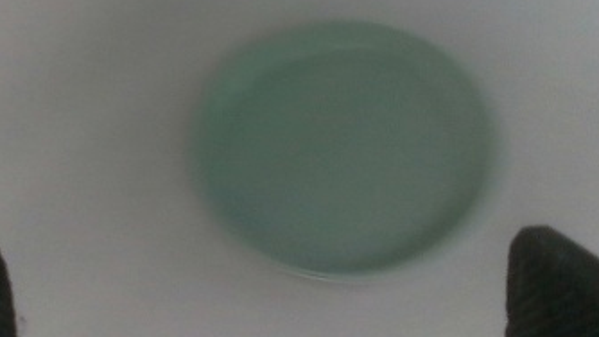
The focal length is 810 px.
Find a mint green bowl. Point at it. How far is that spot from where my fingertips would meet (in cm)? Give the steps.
Where the fingertips would meet: at (276, 286), depth ~ 11.9 cm
Mint green bowl: at (343, 126), depth ~ 52.8 cm
Ahead = object depth - fingertip depth = 52.8 - 11.9 = 40.9 cm
Right of the fingertips ~ 5.7 cm
Down from the fingertips ~ -0.6 cm
Straight-line distance = sqrt(ahead**2 + right**2 + down**2) = sqrt(40.9**2 + 5.7**2 + (-0.6)**2) = 41.3 cm
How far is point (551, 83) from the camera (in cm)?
52.8
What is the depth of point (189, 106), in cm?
56.7
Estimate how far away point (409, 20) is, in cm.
58.2
